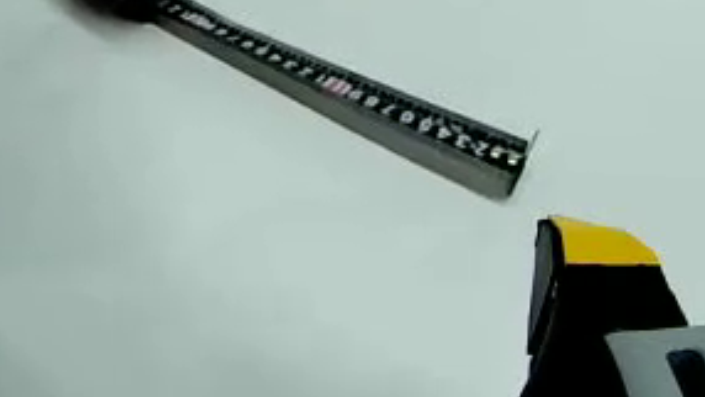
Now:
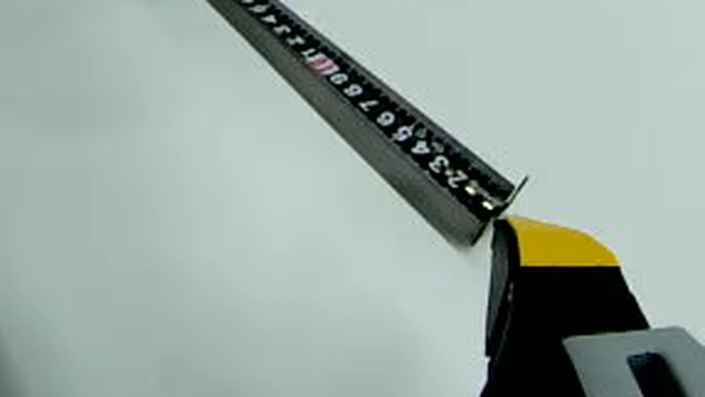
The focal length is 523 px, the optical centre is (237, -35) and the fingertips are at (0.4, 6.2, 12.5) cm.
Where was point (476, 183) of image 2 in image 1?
[497, 147]
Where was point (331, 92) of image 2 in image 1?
[351, 107]
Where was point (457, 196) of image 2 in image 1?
[486, 161]
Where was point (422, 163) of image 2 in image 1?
[450, 144]
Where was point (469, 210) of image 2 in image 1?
[499, 169]
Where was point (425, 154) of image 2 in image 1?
[448, 136]
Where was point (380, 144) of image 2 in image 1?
[407, 138]
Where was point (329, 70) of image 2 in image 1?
[344, 89]
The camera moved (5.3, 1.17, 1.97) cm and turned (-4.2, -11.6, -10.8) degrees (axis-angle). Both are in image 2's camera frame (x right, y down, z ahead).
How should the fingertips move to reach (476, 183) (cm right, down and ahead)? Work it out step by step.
Match in image 1: (497, 147)
Lens distortion: large, but it has little effect on this depth
Without the rotation = (497, 147) rotated by (4.2, 11.6, 10.8) degrees = (594, 185)
Disparity in x = 594 - 476 = 118 px
Pixels from centre = 594 - 237 = 357 px
Depth = (focal length · move right - pixels from centre · move ahead) / disparity = (523 · 5.3 - 357 · 1.97) / 118 = (2771.9 - 703.29) / 118 = 2068.61 / 118 = 17.5 cm
Right of the camera ≈ 9.2 cm
Down from the camera ≈ 8.4 cm
From the fingertips = (right, down, depth) - fingertips = (9.2, 8.4, 17.5) - (0.4, 6.2, 12.5) = (8.8, 2.2, 5.0) cm
Between the fingers? no
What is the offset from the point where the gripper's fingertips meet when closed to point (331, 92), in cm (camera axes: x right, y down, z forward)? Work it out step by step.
Match in image 1: (351, 107)
Lens distortion: small
Without the rotation = (351, 107) rotated by (4.2, 11.6, 10.8) degrees = (437, 104)
Disparity in x = 437 - 331 = 106 px
Pixels from centre = 437 - 237 = 200 px
Depth = (focal length · move right - pixels from centre · move ahead) / disparity = (523 · 5.3 - 200 · 1.97) / 106 = (2771.9 - 394) / 106 = 2377.9 / 106 = 22.4 cm
Right of the camera ≈ 4.2 cm
Down from the camera ≈ 5.6 cm
From the fingertips = (right, down, depth) - fingertips = (4.2, 5.6, 22.4) - (0.4, 6.2, 12.5) = (3.8, -0.6, 9.9) cm
Between the fingers? no
